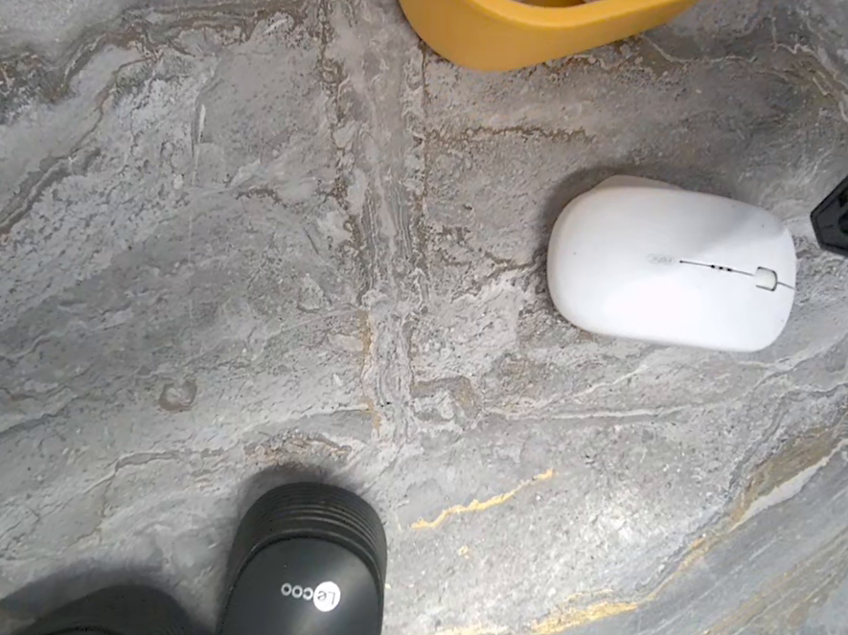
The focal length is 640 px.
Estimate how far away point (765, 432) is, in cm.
28.4
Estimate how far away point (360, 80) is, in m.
0.264
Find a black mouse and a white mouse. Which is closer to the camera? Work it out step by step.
Black mouse: at (305, 602), depth: about 21.8 cm
White mouse: at (669, 263), depth: about 25.6 cm
Comparison: 21.8 < 25.6
Answer: black mouse
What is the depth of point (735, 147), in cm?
28.9
